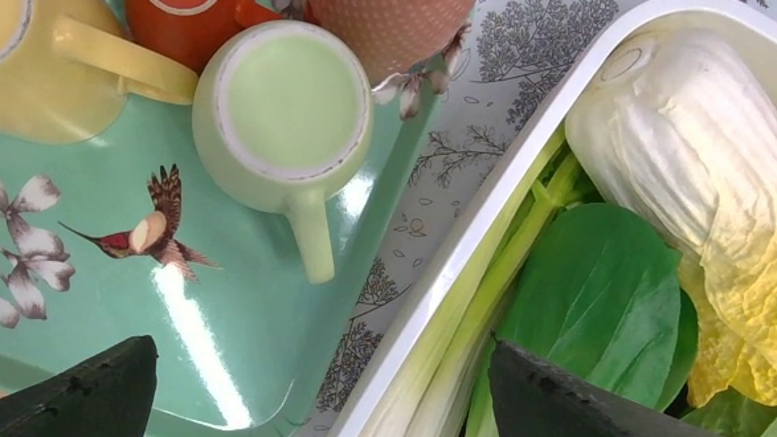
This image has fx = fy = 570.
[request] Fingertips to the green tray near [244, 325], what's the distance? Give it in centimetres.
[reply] 17.4 cm
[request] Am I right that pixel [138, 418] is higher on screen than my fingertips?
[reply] no
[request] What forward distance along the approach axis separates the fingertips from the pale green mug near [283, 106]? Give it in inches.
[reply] 3.9 in
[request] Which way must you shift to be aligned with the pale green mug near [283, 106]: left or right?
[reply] left
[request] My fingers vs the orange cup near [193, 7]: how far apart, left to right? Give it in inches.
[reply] left: 2.2 in
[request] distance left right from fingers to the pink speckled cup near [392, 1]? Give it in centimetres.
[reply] right: 2.7 cm
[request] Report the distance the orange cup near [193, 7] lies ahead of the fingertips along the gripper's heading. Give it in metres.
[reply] 0.161 m
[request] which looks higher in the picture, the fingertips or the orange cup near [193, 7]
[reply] the orange cup near [193, 7]
